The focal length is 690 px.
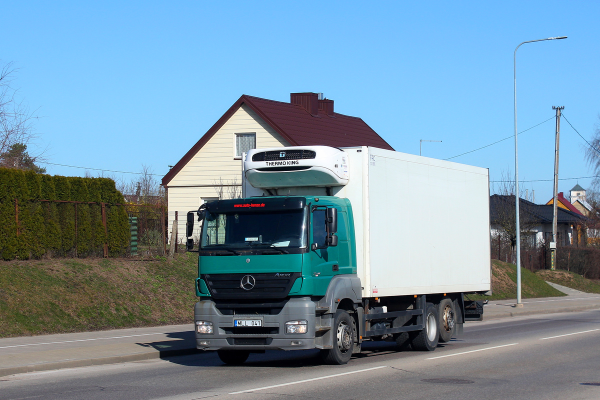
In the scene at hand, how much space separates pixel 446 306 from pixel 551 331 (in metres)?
5.43

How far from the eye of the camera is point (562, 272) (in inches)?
1682

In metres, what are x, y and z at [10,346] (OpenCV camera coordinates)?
(-5.86, 2.96, 13.97)

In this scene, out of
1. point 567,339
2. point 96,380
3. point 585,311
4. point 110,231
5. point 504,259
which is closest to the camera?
point 96,380

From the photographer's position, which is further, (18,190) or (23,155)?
(23,155)

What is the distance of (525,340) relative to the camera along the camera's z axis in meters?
16.2

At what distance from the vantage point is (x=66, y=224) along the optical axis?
68.1ft

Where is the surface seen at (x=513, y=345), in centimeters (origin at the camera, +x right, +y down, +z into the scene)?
(466, 317, 1504)

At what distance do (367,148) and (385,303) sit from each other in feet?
9.90

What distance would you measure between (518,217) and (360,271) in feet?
53.3

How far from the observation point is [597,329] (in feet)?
64.0

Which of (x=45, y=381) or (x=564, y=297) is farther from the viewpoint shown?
(x=564, y=297)

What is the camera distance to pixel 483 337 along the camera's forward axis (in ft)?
56.9

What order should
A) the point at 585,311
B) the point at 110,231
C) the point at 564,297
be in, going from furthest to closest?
the point at 564,297, the point at 585,311, the point at 110,231

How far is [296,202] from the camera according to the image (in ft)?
35.8

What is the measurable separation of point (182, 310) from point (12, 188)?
599 centimetres

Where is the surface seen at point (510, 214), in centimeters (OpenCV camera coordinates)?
(1535, 108, 5034)

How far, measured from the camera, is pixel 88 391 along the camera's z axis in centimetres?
929

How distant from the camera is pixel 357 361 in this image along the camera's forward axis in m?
12.3

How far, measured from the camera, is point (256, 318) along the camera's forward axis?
10.8 m

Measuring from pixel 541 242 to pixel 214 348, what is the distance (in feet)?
131

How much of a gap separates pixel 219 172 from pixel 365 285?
76.4 ft
